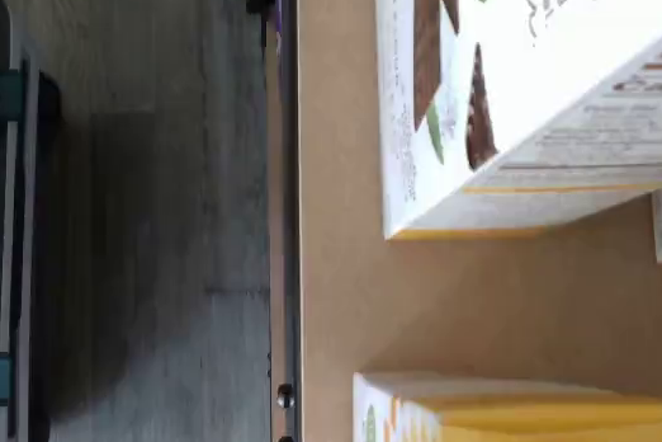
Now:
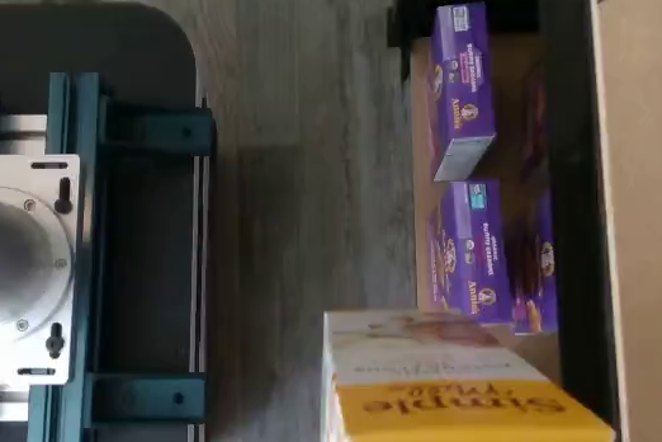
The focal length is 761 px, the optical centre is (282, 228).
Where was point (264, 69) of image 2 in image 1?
[119, 32]
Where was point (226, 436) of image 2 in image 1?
[75, 415]
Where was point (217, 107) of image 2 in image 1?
[67, 71]
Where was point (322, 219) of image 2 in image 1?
[179, 190]
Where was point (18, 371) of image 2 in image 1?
out of view
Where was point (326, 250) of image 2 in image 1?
[182, 222]
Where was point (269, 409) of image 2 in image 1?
[120, 386]
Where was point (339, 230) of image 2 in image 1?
[196, 201]
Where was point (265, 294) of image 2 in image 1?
[118, 267]
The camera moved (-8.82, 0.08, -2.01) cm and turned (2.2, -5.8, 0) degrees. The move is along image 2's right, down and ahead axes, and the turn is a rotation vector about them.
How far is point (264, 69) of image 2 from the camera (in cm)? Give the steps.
In image 1: (119, 32)
Lens distortion: small
With the camera's turn undone = (119, 32) rotated by (-2.2, 5.8, 0) degrees = (199, 66)
Disparity in x = 199 - 264 = -65 px
Pixels from centre = 199 - 282 = -83 px
Depth = (focal length * move right - pixels from centre * move ahead) / disparity = (761 * (-8.82) - (-83) * (-2.01)) / (-65) = (-6712.02 - 166.83) / (-65) = -6878.85 / (-65) = 105.8 cm
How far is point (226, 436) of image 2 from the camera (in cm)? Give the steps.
In image 1: (75, 415)
Lens distortion: small
With the camera's turn undone = (75, 415) rotated by (-2.2, 5.8, 0) degrees = (154, 442)
Disparity in x = 154 - 226 = -72 px
Pixels from centre = 154 - 282 = -128 px
Depth = (focal length * move right - pixels from centre * move ahead) / disparity = (761 * (-8.82) - (-128) * (-2.01)) / (-72) = (-6712.02 - 257.28) / (-72) = -6969.3 / (-72) = 96.8 cm
